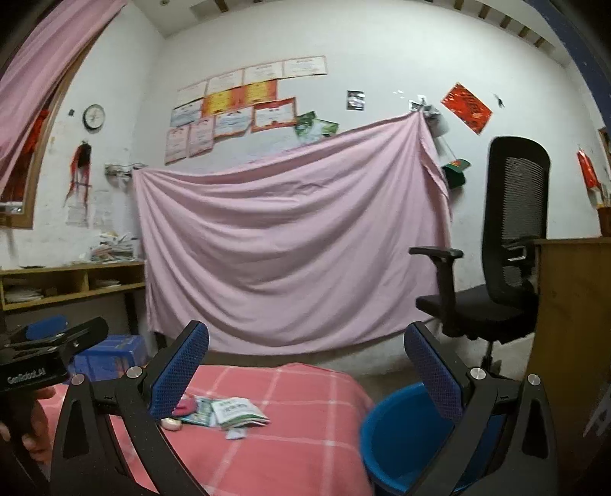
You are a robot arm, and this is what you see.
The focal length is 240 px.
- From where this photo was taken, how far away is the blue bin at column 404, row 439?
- roughly 12.5 inches
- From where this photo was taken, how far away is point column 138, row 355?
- roughly 13.0 inches
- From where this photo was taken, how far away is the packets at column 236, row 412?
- roughly 9.5 inches
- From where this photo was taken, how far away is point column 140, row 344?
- roughly 14.6 inches
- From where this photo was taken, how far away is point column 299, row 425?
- roughly 9.5 inches
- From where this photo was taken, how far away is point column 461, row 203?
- roughly 40.8 inches
